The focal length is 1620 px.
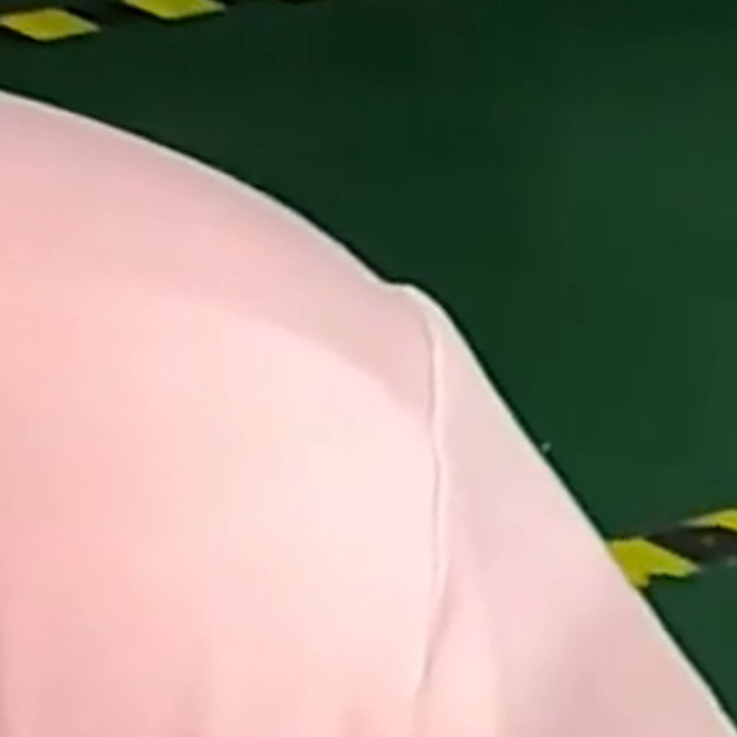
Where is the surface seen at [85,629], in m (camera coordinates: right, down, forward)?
(-0.030, 0.028, 0.181)

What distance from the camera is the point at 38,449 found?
0.179 metres

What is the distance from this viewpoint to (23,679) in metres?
0.181

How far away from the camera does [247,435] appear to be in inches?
7.21

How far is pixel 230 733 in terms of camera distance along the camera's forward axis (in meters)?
0.184

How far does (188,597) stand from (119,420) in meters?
0.021

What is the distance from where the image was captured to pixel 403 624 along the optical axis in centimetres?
18.8

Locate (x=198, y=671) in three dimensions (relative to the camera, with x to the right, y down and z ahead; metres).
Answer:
(-0.018, 0.033, 0.183)

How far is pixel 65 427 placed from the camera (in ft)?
0.589

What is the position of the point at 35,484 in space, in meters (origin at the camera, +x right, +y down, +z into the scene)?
(-0.035, 0.012, 0.179)

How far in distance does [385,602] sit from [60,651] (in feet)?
0.117

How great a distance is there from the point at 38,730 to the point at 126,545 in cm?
2.1

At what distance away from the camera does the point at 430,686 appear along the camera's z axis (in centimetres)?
19.0

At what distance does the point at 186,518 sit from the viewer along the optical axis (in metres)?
0.181

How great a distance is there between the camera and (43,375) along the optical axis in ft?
0.594
